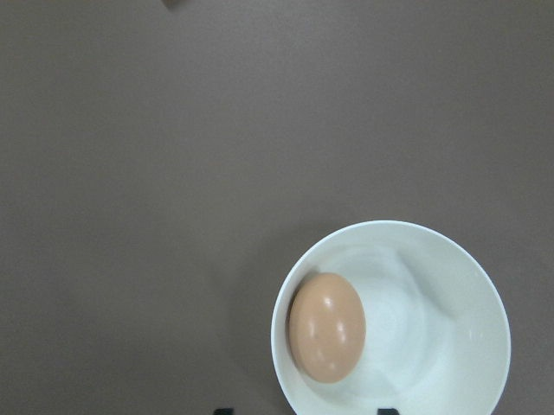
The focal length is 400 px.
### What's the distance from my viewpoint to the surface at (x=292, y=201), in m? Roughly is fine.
0.26

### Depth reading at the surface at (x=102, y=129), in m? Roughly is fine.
0.27

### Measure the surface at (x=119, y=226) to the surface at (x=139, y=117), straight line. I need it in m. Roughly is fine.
0.07

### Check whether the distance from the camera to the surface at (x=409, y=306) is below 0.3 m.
Yes

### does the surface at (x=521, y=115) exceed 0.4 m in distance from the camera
No

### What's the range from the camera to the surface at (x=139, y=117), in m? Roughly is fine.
0.27

